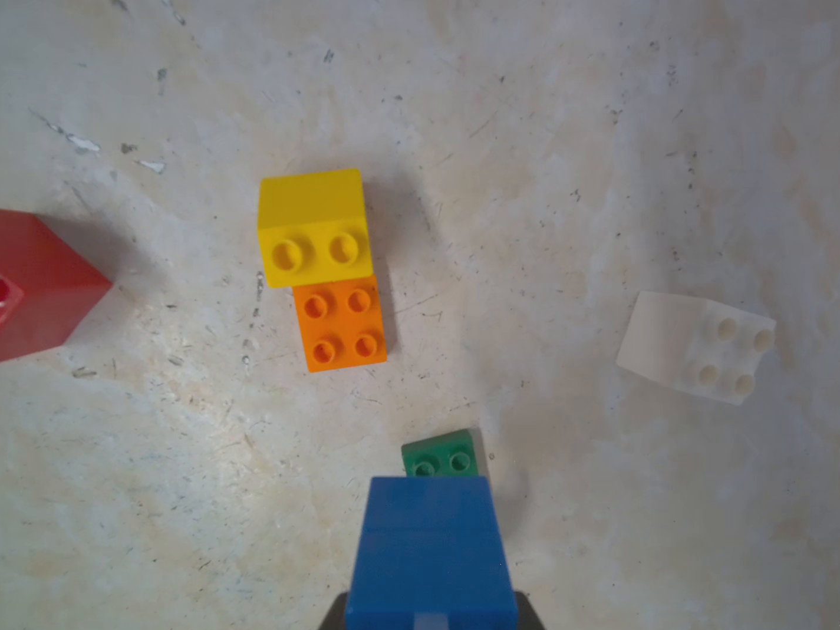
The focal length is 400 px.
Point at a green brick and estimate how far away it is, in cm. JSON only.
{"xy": [442, 455], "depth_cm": 17.3}
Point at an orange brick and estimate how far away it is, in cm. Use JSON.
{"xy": [344, 330], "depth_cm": 15.1}
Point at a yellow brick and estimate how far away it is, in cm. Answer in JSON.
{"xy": [311, 227], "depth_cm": 11.4}
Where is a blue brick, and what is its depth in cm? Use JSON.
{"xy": [430, 551], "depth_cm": 8.5}
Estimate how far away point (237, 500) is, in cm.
17.8
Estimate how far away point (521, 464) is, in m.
0.190
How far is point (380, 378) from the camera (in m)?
0.170
